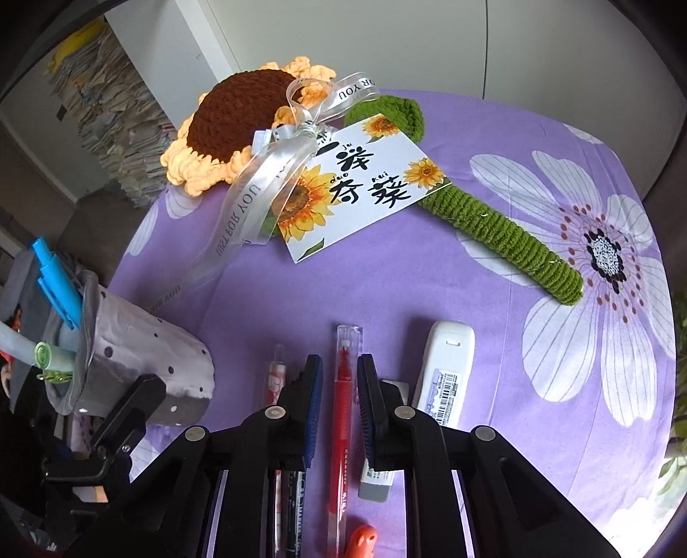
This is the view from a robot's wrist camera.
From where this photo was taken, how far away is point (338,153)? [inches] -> 6.7 inches
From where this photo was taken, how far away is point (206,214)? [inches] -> 8.8 inches
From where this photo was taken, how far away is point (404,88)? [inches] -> 15.9 inches
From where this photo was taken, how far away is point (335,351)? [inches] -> 5.8 inches
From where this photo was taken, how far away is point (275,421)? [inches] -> 2.9 inches
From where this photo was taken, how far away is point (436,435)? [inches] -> 2.6 inches
